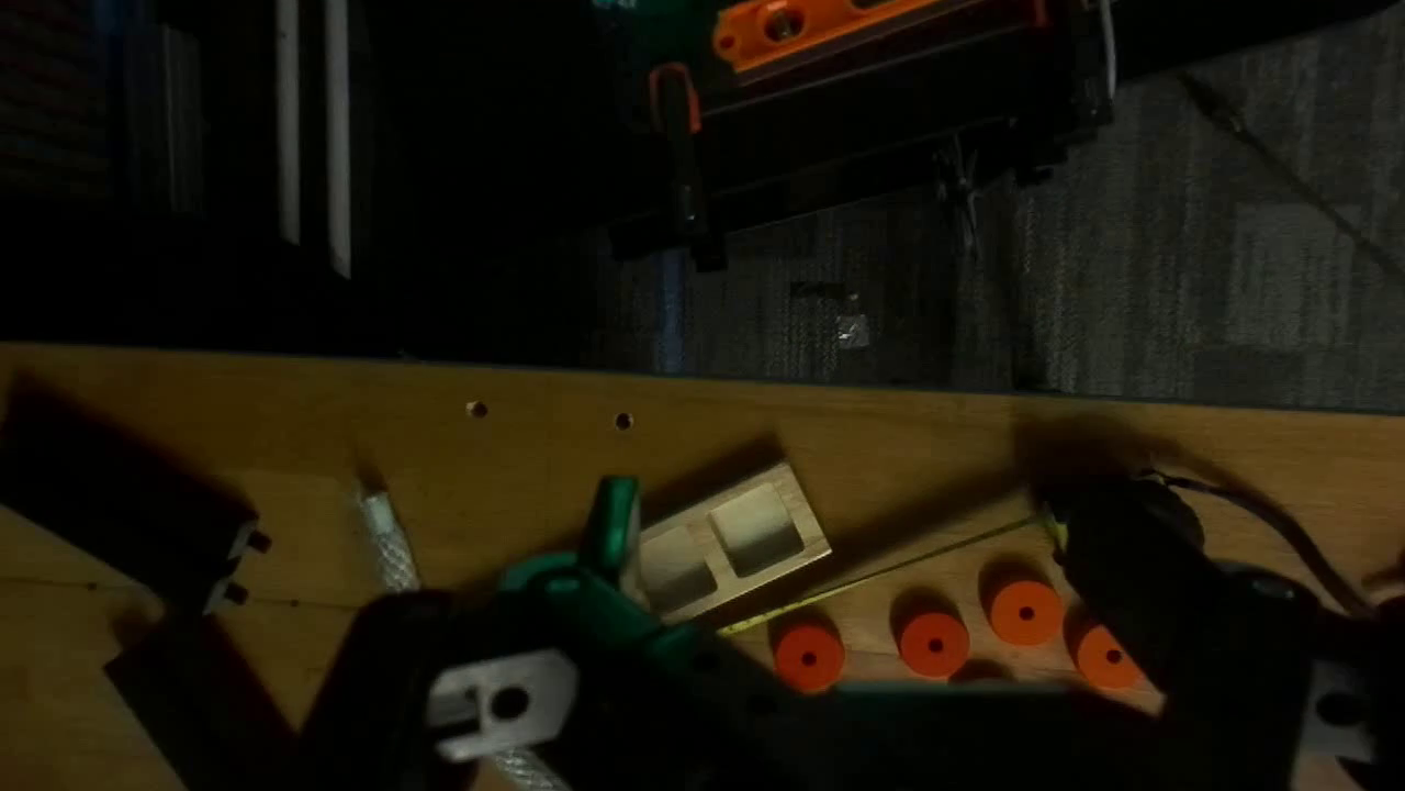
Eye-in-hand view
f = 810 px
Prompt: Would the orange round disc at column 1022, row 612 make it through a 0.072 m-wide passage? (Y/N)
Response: Y

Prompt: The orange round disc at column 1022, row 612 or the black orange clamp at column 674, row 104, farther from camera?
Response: the black orange clamp

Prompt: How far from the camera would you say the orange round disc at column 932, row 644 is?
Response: 0.425 m

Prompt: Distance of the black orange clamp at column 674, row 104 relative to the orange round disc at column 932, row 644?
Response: 0.341 m

